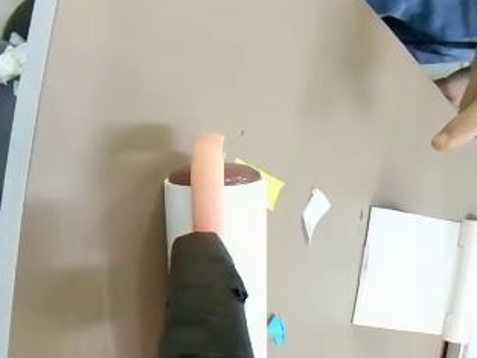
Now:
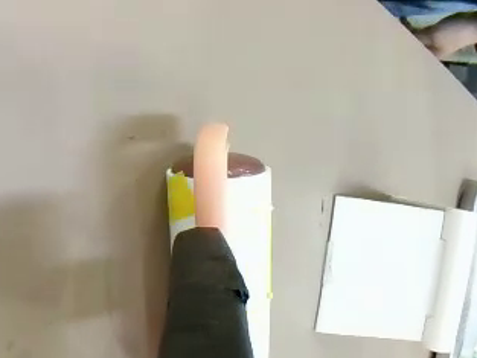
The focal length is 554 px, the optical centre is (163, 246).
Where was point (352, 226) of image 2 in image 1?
[383, 233]
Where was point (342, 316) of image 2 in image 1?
[374, 311]
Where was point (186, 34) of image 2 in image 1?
[275, 57]
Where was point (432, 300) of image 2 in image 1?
[450, 299]
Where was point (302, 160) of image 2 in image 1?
[347, 172]
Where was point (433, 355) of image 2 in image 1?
out of view
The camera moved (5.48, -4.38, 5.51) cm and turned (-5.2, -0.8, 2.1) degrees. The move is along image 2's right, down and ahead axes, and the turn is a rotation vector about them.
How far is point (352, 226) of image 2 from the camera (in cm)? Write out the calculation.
In image 1: (383, 233)
Lens distortion: too large to triangulate
Depth by eye ≈ 38.3 cm
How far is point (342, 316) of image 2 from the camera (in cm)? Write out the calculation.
In image 1: (374, 311)
Lens distortion: too large to triangulate
Depth by eye ≈ 39.3 cm
